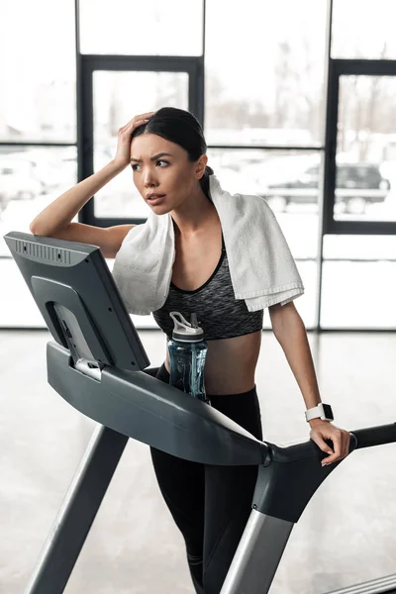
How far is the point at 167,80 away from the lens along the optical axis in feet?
17.7

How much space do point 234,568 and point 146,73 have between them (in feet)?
15.1

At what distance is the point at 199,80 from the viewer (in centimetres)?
537

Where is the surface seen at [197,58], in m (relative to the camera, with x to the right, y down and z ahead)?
(0.00, -1.65, 5.33)

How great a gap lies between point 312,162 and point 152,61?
133 centimetres

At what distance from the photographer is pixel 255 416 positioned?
1702mm

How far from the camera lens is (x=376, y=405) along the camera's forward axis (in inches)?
156

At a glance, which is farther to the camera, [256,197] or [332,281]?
[332,281]

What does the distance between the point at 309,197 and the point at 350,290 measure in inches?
29.7

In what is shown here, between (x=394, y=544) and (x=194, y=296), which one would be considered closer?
(x=194, y=296)

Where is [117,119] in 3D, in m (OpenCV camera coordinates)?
(-0.57, -1.26, 5.45)

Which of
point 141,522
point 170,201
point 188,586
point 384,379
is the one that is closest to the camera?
point 170,201

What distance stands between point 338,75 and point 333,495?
132 inches

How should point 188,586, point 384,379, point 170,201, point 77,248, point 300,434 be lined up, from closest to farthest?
point 77,248
point 170,201
point 188,586
point 300,434
point 384,379

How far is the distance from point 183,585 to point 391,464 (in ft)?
4.22

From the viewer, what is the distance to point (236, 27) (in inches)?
207

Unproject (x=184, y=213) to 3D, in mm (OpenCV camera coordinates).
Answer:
(-27, -169, 1558)

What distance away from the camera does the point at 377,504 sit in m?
2.84

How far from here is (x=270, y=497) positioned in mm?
1275

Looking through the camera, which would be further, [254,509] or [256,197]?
[256,197]

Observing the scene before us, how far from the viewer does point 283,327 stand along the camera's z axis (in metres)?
1.53

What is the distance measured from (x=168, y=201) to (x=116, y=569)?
1370 mm

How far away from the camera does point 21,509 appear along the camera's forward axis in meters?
2.77
